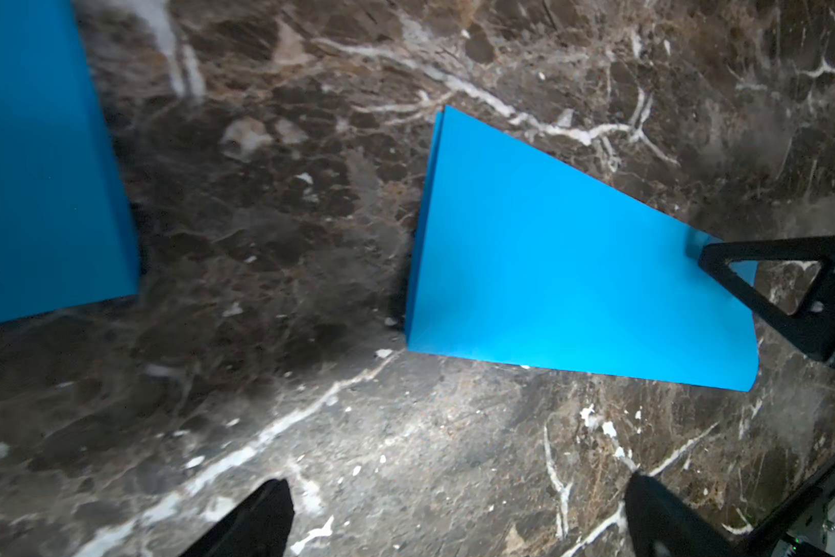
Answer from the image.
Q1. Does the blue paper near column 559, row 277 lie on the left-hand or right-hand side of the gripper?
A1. Right, I think.

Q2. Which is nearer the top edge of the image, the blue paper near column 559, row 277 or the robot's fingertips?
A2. The blue paper near column 559, row 277 is nearer the top of the image than the robot's fingertips.

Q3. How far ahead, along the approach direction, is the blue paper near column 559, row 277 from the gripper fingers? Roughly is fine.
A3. Looks like 11 cm.

